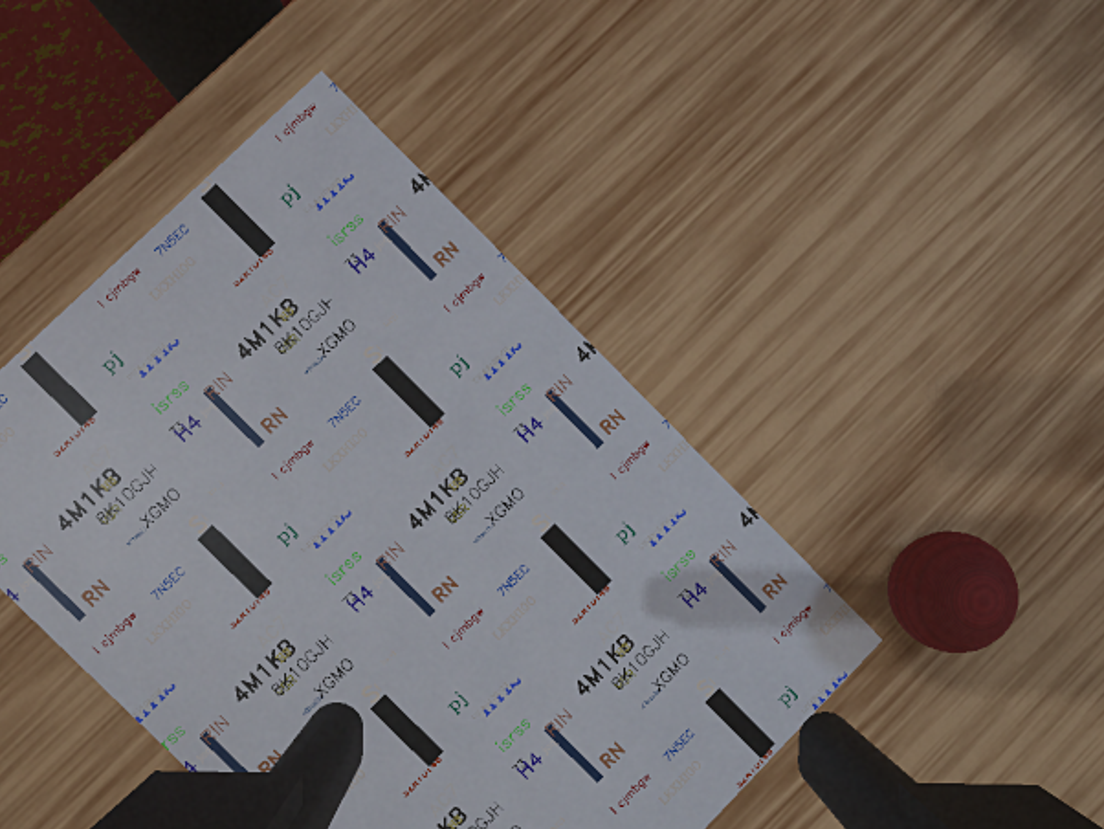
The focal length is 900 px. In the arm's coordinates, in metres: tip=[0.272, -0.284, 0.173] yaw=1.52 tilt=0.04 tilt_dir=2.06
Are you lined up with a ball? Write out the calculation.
Ball: at (952, 591)
Going straight down, the gripper lands at: (537, 604)
Gap right in the image ≈ 0.137 m
Gap up in the image ≈ 0.013 m
Image right, in the arm's axes = (cos(yaw), sin(yaw)) = (cos(1.52), sin(1.52)) = (0.051, 0.999)
Image up, in the arm's axes = (-sin(yaw), cos(yaw)) = (-0.999, 0.051)
Move = gap right × image right + gap up × image up = 0.137 × (0.051, 0.999) + 0.013 × (-0.999, 0.051) = (-0.006, 0.138) m
New position = tip + move = (0.272, -0.284) + (-0.006, 0.138) = (0.266, -0.146) m
Length of the move = √((-0.006)² + 0.138²) = 0.138 m
Lined up (within 0.02 m)? 0.138 ≥ 0.02, so no
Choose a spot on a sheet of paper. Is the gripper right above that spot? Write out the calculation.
Sheet of paper: at (395, 527)
Going straight down, the gripper lands at: (537, 604)
Gap right in the image ≈ -0.053 m
Gap up in the image ≈ 0.027 m
Image right, in the arm's axes = (cos(yaw), sin(yaw)) = (cos(1.52), sin(1.52)) = (0.051, 0.999)
Image up, in the arm's axes = (-sin(yaw), cos(yaw)) = (-0.999, 0.051)
Move = gap right × image right + gap up × image up = -0.053 × (0.051, 0.999) + 0.027 × (-0.999, 0.051) = (-0.030, -0.052) m
New position = tip + move = (0.272, -0.284) + (-0.030, -0.052) = (0.242, -0.336) m
Length of the move = √((-0.030)² + (-0.052)²) = 0.060 m
Lined up (within 0.02 m)? 0.060 ≥ 0.02, so no
